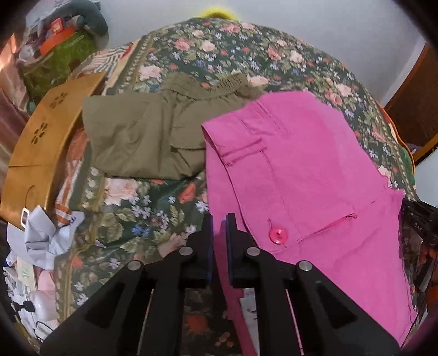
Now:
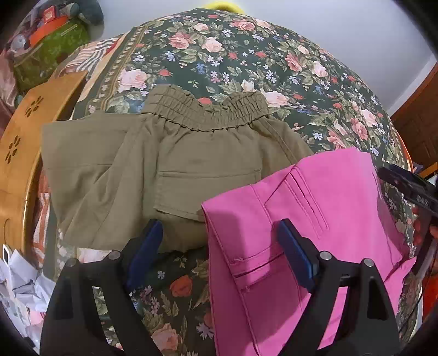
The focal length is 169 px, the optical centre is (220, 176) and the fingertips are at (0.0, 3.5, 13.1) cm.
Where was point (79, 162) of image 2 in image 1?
[114, 119]
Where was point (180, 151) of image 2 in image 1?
[188, 112]
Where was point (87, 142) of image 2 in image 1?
[120, 108]
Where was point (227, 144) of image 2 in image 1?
[220, 106]
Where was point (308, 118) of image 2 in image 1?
[279, 87]
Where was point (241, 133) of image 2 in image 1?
[229, 99]
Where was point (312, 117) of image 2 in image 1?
[283, 86]
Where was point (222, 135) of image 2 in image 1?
[216, 101]
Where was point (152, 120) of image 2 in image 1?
[168, 93]
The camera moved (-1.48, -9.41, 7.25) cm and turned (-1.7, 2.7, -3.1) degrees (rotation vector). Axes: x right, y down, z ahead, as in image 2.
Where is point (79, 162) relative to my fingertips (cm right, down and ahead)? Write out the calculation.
Same point in image 1: (114, 119)
Lens distortion: too large to triangulate
Estimated depth ≈ 14.5 cm
Right of the camera ≈ -16.4 cm
Down from the camera ≈ -1.6 cm
From the fingertips = (right, down, depth) − fingertips = (-16.4, -1.6, 14.5) − (0.0, 3.5, 13.1) = (-16.4, -5.1, 1.4) cm
Between the fingers? no
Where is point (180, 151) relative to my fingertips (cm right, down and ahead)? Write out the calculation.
Same point in image 1: (188, 112)
Lens distortion: too large to triangulate
Estimated depth ≈ 19.9 cm
Right of the camera = (x − centre x) × depth / focal length = (180 − 220) × 19.9 / 169 = -4.7 cm
Down from the camera = (y − centre y) × depth / focal length = (151 − 176) × 19.9 / 169 = -2.9 cm
From the fingertips = (right, down, depth) − fingertips = (-4.7, -2.9, 19.9) − (0.0, 3.5, 13.1) = (-4.7, -6.4, 6.8) cm
Between the fingers? no
